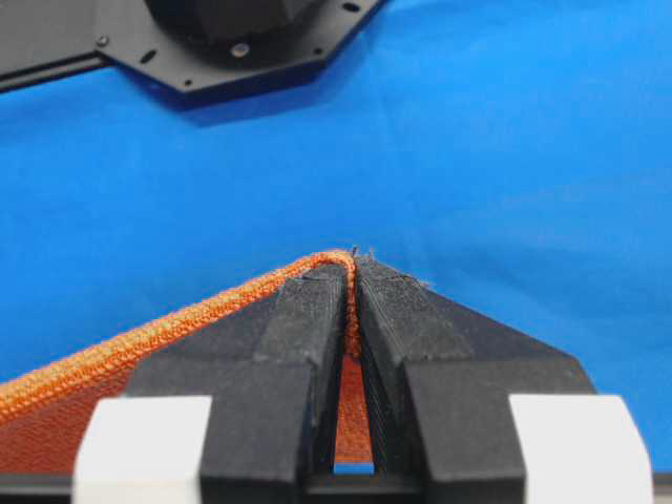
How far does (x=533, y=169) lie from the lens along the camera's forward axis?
0.34 meters

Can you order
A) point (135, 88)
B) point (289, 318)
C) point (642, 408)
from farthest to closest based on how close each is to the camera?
point (135, 88)
point (642, 408)
point (289, 318)

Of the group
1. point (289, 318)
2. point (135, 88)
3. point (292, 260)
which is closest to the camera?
point (289, 318)

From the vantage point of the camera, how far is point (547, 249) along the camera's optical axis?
0.32 metres

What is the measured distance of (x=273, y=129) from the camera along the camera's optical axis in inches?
15.26

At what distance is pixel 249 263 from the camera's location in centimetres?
34.5

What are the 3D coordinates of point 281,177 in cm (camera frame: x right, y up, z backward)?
(-2.3, 3.9, -37.0)

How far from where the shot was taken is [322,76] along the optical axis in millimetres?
400

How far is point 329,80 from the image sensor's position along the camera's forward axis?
398 mm

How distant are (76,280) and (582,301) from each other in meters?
0.26

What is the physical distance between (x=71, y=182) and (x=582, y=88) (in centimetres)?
29.6

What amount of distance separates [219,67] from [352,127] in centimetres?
8.7

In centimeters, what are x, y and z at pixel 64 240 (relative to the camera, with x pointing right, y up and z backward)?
(-14.5, 0.4, -37.4)

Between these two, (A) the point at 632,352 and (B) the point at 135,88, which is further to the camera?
(B) the point at 135,88

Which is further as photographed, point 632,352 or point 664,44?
point 664,44

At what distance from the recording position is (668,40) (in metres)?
0.37

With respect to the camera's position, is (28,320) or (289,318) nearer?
(289,318)

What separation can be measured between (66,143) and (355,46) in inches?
7.36

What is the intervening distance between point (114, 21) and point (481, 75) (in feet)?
0.78

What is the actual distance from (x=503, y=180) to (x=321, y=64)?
12.8 centimetres

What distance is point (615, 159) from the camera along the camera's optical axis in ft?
1.12

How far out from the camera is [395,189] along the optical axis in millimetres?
353

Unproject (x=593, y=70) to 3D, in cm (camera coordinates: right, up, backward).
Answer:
(15.0, 9.9, -37.1)
